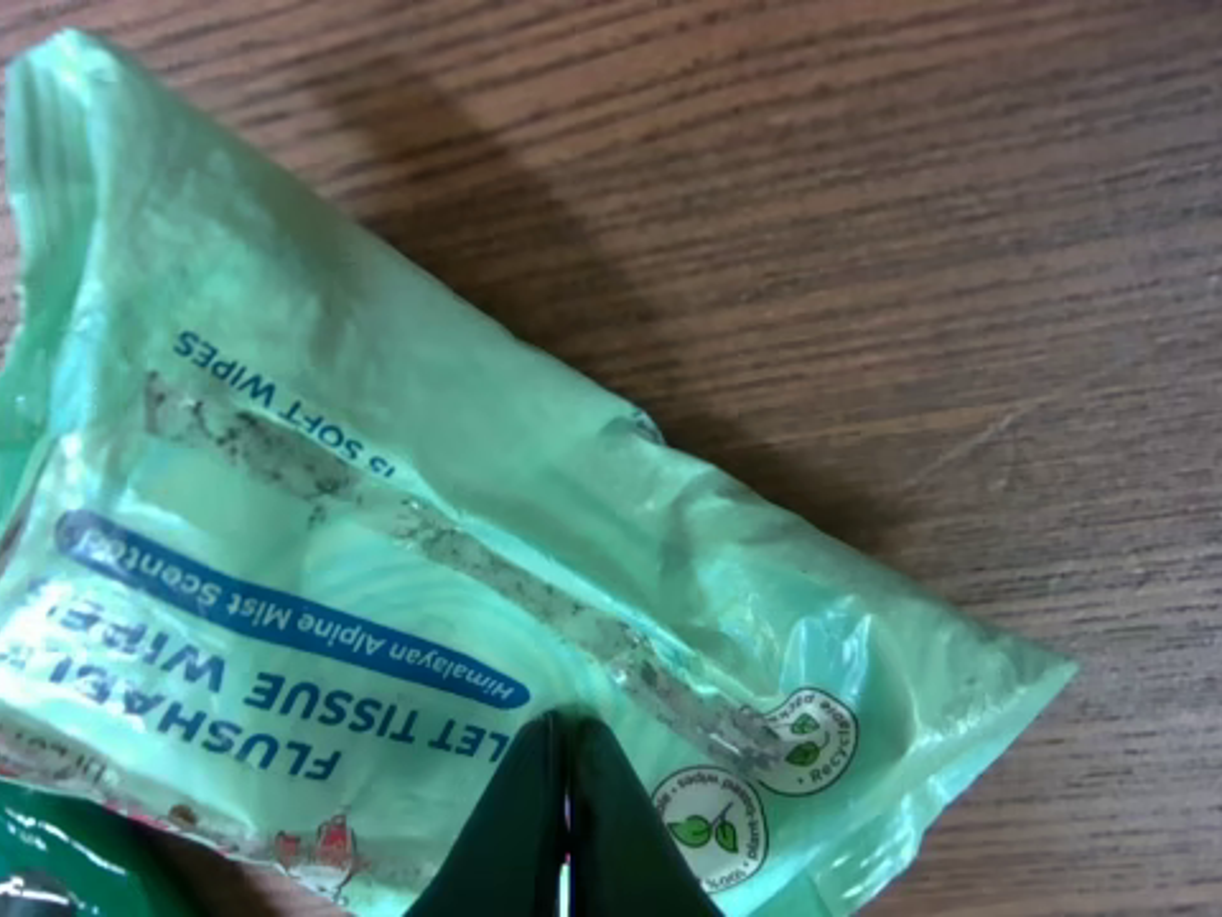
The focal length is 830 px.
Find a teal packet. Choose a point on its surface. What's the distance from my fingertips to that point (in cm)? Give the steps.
Where the fingertips would meet: at (566, 759), depth ≈ 9.5 cm
Teal packet: at (362, 543), depth ≈ 8.7 cm
Ahead = object depth - fingertip depth = 8.7 - 9.5 = -0.8 cm
Right of the fingertips ≈ -2.1 cm
Down from the fingertips ≈ -2.6 cm
Distance = √(ahead² + right² + down²) = √((-0.8)² + (-2.1)² + (-2.6)²) = 3.4 cm
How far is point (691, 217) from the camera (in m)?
0.104
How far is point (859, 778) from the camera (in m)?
0.096
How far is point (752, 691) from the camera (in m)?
0.096
